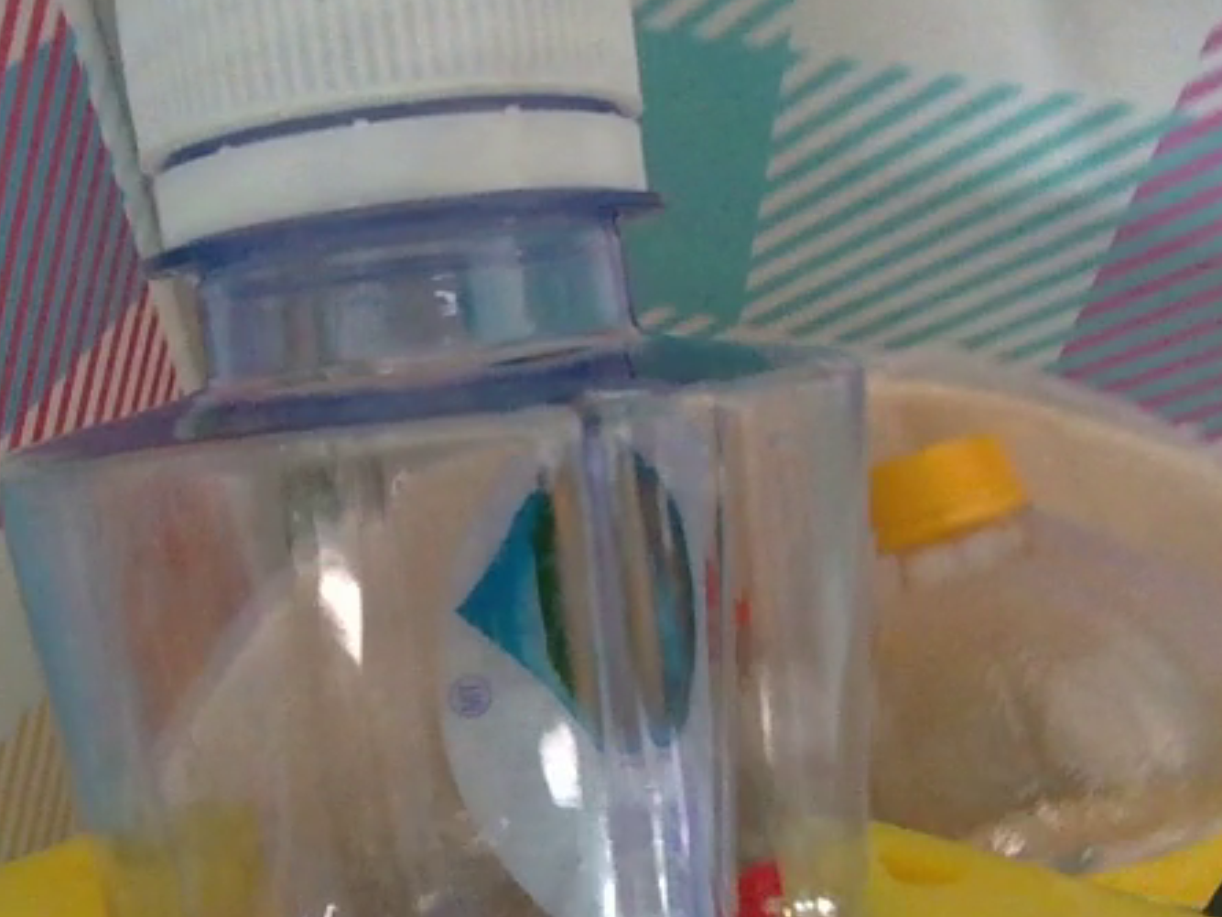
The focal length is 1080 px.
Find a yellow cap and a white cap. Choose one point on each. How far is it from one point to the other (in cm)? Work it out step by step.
Yellow cap: pixel (948, 492), depth ≈ 20.8 cm
White cap: pixel (383, 45), depth ≈ 6.8 cm
Gap across the image ≈ 9.8 cm
Depth gap = 20.8 - 6.8 = 14.0 cm
Straight-line distance = sqrt(gap across the image^2 + depth gap^2) = sqrt(9.8^2 + 14.0^2) = 17.1 cm
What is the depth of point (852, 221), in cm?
28.8
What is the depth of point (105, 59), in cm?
29.7
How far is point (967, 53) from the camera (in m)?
0.25
